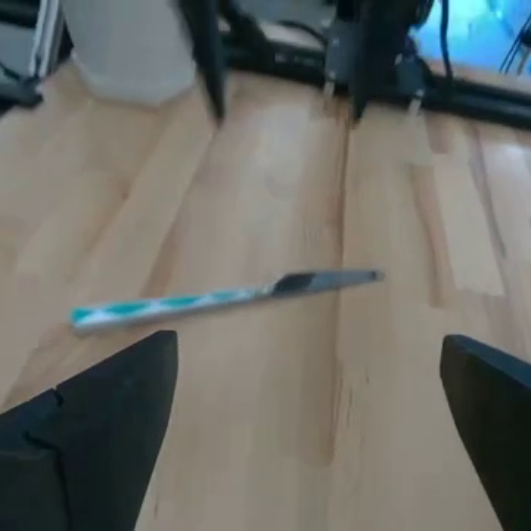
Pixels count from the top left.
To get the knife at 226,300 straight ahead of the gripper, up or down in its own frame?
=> down
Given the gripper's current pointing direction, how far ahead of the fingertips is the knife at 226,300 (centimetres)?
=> 20.5
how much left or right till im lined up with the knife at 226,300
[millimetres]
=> left by 43
